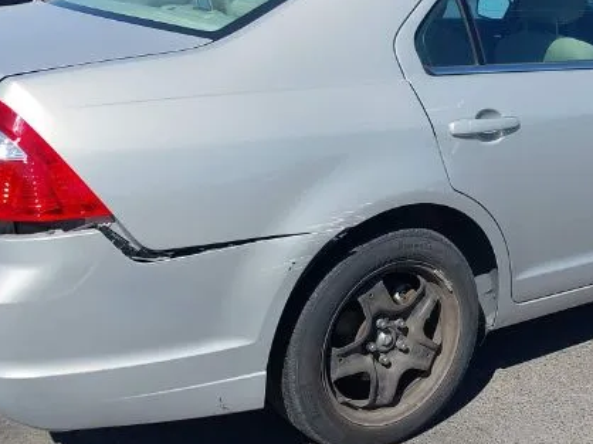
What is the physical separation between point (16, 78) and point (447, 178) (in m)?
1.26

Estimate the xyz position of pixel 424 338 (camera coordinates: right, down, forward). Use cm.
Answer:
(41, 37, 336)

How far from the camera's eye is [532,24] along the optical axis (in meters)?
3.61

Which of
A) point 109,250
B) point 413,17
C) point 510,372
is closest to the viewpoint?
point 109,250

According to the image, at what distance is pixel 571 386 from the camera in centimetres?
375

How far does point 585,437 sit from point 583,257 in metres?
0.65

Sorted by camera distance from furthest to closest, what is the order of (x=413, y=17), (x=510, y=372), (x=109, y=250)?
1. (x=510, y=372)
2. (x=413, y=17)
3. (x=109, y=250)

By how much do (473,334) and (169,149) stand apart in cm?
128

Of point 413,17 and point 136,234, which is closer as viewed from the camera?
point 136,234

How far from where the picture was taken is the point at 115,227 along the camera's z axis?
106 inches

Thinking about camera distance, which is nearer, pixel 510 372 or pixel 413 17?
pixel 413 17

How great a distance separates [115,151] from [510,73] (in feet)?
4.50

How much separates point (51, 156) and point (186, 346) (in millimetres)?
623

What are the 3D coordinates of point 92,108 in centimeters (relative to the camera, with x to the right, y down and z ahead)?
(-50, -28, 269)

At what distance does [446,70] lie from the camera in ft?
10.7

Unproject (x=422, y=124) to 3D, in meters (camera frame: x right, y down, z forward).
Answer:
(0.37, -0.29, 3.13)

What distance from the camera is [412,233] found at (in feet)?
10.4

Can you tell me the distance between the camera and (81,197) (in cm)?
266

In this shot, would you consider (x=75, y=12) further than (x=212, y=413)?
Yes

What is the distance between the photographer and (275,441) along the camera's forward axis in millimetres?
3426

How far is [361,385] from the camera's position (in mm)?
3326

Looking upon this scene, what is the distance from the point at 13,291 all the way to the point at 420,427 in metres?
1.40

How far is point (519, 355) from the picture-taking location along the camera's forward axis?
159 inches
